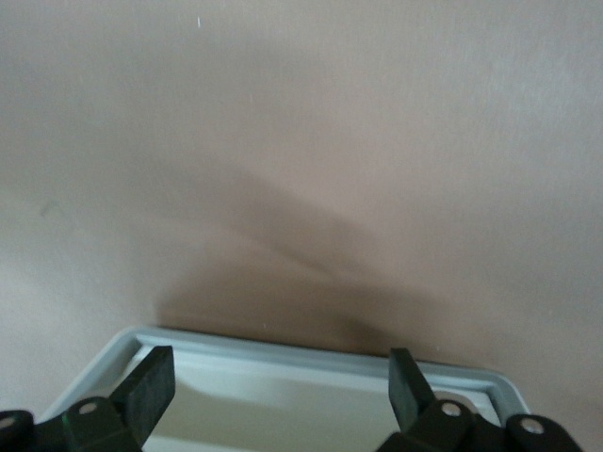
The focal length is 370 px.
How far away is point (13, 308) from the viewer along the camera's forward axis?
0.303m

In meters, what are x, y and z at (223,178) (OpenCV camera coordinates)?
(-0.051, -0.032, 0.229)

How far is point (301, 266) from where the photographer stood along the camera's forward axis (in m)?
0.245

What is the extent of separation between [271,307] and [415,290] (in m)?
0.100

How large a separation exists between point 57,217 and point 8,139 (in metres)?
0.058

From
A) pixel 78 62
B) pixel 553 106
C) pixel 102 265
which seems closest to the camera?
pixel 553 106

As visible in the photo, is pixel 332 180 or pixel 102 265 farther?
pixel 102 265

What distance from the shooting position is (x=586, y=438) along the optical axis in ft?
0.862

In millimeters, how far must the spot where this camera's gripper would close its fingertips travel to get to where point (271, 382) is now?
105

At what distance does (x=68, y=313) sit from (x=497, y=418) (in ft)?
1.072

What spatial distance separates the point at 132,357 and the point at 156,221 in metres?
0.103

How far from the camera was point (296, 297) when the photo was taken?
0.839ft

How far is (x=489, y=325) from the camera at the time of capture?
240mm

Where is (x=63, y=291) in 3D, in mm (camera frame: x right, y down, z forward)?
(-191, 49, 287)

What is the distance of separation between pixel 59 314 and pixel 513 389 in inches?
13.66

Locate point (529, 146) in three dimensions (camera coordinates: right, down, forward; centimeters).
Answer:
(12.1, -4.5, 19.5)

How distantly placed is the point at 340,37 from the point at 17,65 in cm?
19.7

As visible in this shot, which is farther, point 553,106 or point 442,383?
point 442,383

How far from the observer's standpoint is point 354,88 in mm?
197

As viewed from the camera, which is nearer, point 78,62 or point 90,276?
point 78,62

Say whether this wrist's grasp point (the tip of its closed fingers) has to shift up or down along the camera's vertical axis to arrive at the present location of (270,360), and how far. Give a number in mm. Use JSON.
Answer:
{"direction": "down", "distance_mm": 31}

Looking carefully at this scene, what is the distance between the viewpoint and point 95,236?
262 millimetres

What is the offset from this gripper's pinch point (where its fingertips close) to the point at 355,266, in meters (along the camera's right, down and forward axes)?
(0.044, -0.038, 0.075)

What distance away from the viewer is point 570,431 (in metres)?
0.263

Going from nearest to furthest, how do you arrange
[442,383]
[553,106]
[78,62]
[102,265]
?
[553,106] < [78,62] < [442,383] < [102,265]

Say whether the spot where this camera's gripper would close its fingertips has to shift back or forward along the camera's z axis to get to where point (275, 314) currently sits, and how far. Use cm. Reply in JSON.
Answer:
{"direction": "forward", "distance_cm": 10.0}

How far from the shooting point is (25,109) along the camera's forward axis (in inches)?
9.14
